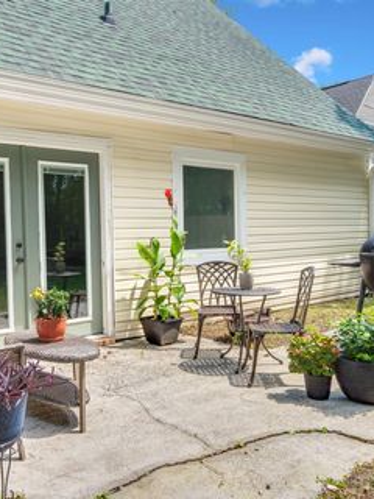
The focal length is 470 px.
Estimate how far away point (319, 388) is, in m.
3.559
